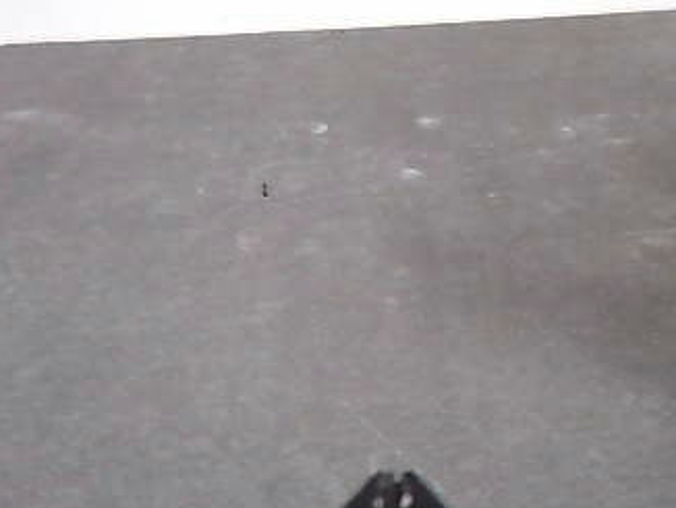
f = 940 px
The estimated depth of the surface at (152, 285) from the camera is 41.3 cm.
Measured from the camera, the closer of the surface at (540, 401) and the surface at (264, 152) is the surface at (540, 401).
Between the surface at (117, 316) and the surface at (162, 127), the lens is nearest to the surface at (117, 316).
Looking at the surface at (457, 405) and the surface at (25, 144), the one further back is the surface at (25, 144).
